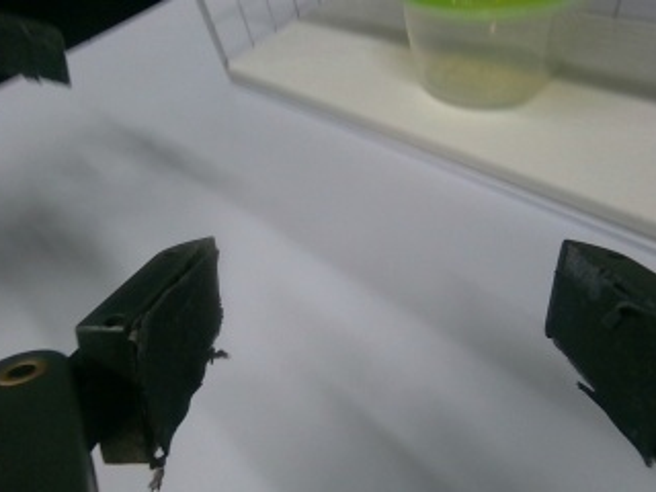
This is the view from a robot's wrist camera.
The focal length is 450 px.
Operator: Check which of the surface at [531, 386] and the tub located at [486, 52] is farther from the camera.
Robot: the tub located at [486, 52]
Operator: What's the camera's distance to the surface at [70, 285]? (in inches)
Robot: 9in
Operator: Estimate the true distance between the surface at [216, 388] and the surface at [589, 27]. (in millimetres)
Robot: 297mm
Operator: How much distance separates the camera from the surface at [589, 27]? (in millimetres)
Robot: 270mm
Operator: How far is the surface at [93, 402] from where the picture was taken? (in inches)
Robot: 3in
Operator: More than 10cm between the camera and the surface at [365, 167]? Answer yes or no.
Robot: yes
